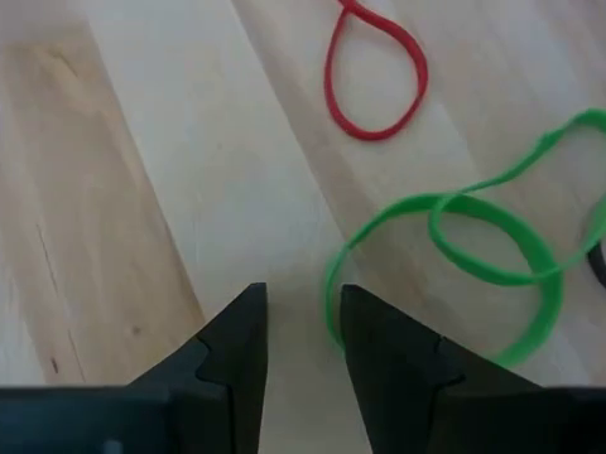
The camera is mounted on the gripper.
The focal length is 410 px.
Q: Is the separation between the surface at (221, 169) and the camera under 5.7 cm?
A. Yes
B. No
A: B
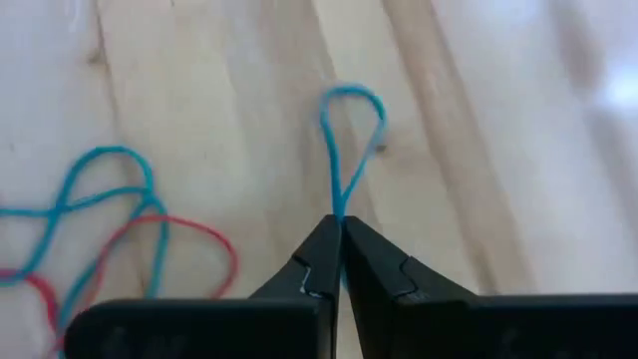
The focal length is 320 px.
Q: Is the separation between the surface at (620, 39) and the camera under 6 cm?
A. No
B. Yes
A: A
